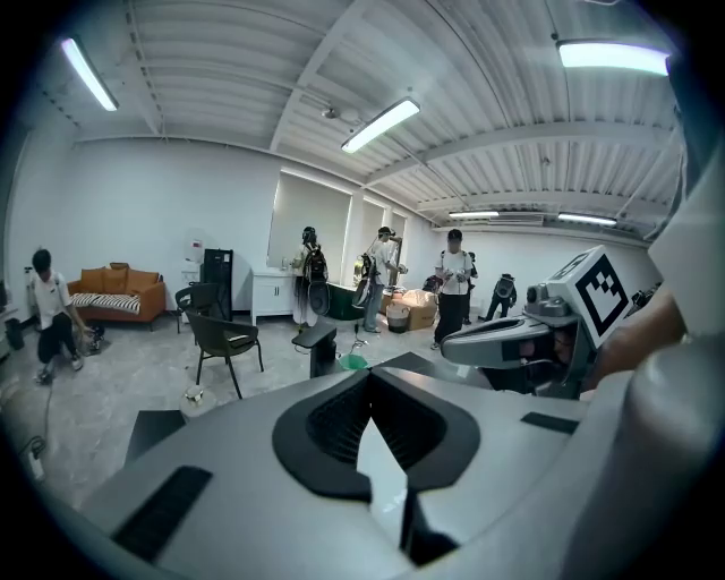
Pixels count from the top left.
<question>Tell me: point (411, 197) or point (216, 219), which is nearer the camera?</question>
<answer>point (216, 219)</answer>
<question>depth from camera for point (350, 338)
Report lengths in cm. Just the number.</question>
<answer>241</answer>
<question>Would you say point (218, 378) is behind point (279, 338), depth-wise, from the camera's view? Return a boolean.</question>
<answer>false</answer>
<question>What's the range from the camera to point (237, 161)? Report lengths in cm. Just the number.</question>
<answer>194</answer>
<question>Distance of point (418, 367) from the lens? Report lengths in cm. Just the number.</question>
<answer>54</answer>
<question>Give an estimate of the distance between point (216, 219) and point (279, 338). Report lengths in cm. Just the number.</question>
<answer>199</answer>
